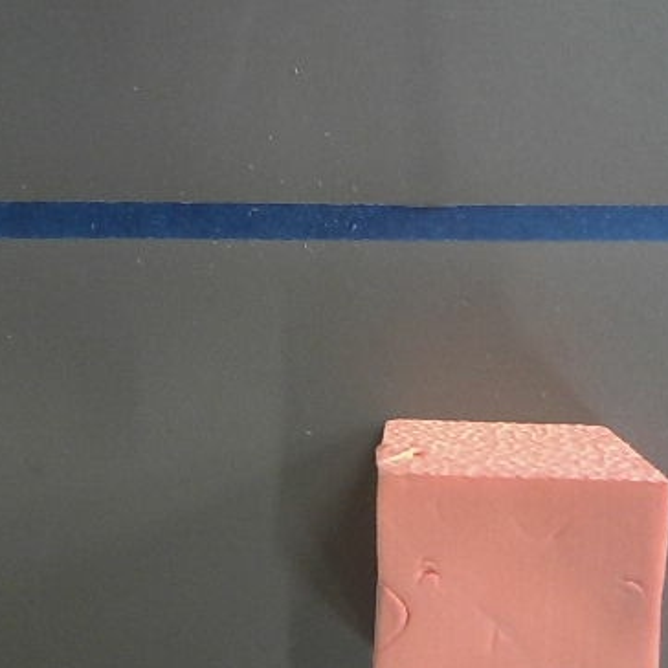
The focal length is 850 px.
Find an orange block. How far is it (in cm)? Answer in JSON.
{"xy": [523, 533], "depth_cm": 16.7}
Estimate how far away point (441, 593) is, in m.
0.166
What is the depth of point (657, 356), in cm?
22.9
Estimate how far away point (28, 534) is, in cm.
22.4
